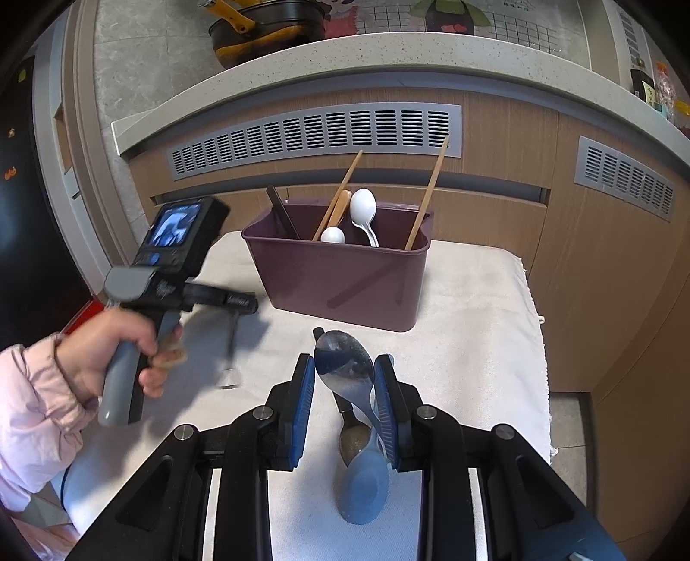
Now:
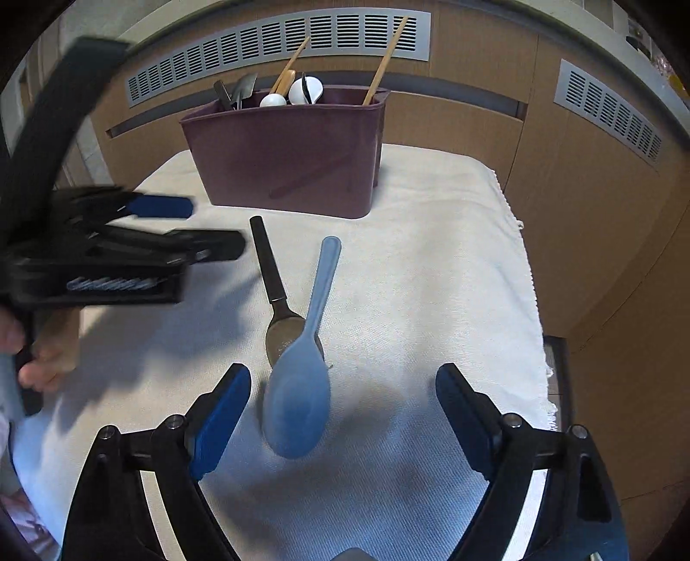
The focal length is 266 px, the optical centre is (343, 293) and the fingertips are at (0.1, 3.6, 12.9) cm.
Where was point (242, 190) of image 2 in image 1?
[302, 299]
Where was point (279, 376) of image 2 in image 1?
[354, 472]
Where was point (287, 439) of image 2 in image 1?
[359, 512]
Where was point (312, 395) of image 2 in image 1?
[379, 482]
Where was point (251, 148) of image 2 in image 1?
[314, 272]
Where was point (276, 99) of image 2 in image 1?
[335, 234]
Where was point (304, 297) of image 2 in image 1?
[367, 409]
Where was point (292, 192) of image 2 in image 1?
[347, 301]
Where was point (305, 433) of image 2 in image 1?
[372, 508]
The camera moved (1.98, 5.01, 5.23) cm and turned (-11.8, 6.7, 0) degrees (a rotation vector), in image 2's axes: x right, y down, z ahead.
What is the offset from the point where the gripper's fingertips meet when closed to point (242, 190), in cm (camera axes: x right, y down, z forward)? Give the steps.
Same point in image 1: (302, 299)
Lens distortion: too large to triangulate
Depth by eye ≈ 23.1 cm
Right of the camera ≈ -9.8 cm
Down from the camera ≈ -9.9 cm
Offset = (right, down, depth) - fingertips = (-9.8, -9.9, 23.1) - (0.1, 3.6, 12.9) = (-9.9, -13.5, 10.2) cm
Would closing now pinch that exact spot? no
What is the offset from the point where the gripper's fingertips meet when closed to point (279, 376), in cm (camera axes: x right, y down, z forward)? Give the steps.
Same point in image 1: (354, 472)
Lens distortion: too large to triangulate
Depth by eye ≈ 12.5 cm
Right of the camera ≈ -3.2 cm
Down from the camera ≈ 4.2 cm
Offset = (right, down, depth) - fingertips = (-3.2, 4.2, 12.5) - (0.1, 3.6, 12.9) = (-3.3, 0.6, -0.4) cm
Would closing now pinch that exact spot? maybe
